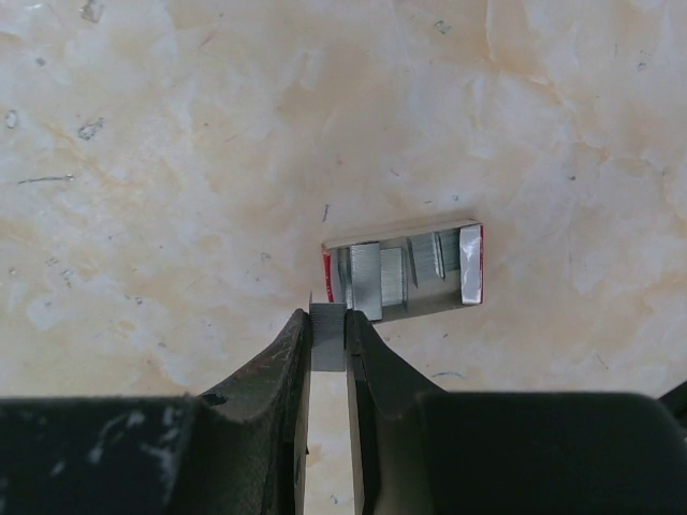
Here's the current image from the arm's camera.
Between point (344, 209) and point (625, 264), which is nearer the lens?
Answer:
It looks like point (344, 209) is nearer.
In terms of depth, which comes first from the camera: point (669, 170) or point (287, 170)?
Answer:
Point (287, 170) is closer to the camera.
Is the gap between the camera and the small open red-edged tray at (469, 263) smaller than 8 cm? (Y/N)
Answer:
N.
